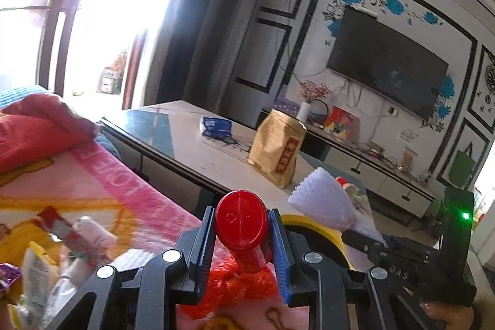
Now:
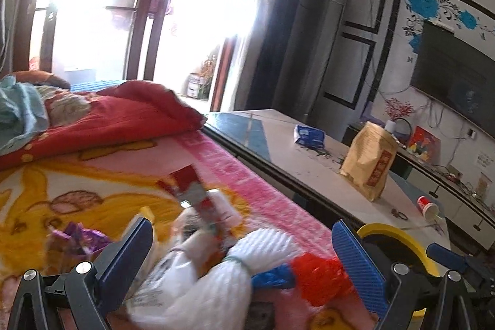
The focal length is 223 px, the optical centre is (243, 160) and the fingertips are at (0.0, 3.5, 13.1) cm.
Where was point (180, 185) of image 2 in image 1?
[47, 222]
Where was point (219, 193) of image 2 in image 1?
[91, 219]
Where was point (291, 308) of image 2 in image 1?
[181, 319]
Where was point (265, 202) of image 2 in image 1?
[153, 212]
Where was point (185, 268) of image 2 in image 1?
[70, 294]
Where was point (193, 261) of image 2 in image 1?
[77, 285]
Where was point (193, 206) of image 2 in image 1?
[63, 240]
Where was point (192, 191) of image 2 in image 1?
[57, 228]
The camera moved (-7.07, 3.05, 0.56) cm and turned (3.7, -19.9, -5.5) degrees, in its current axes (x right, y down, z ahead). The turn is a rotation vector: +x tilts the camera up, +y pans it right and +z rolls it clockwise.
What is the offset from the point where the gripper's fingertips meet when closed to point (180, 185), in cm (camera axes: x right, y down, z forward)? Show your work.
Match in image 1: (47, 222)
Lens distortion: too large to triangulate
Depth by eye ~ 16.7 cm
Right of the camera = (x - centre x) * depth / focal length = (180 - 243) * 16.7 / 223 = -4.7 cm
Down from the camera = (y - centre y) * depth / focal length = (185 - 160) * 16.7 / 223 = 1.9 cm
From the fingertips = (right, down, depth) - fingertips = (-4.7, 1.9, 16.7) - (0.0, 3.5, 13.1) = (-4.7, -1.6, 3.6) cm
Would the fingertips close on that exact spot? no
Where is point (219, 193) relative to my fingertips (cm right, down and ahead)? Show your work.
Match in image 1: (91, 219)
Lens distortion: too large to triangulate
Depth by eye ~ 22.6 cm
Right of the camera = (x - centre x) * depth / focal length = (219 - 243) * 22.6 / 223 = -2.4 cm
Down from the camera = (y - centre y) * depth / focal length = (193 - 160) * 22.6 / 223 = 3.3 cm
From the fingertips = (right, down, depth) - fingertips = (-2.4, 3.3, 22.6) - (0.0, 3.5, 13.1) = (-2.4, -0.2, 9.5) cm
Would the fingertips close on that exact spot? no
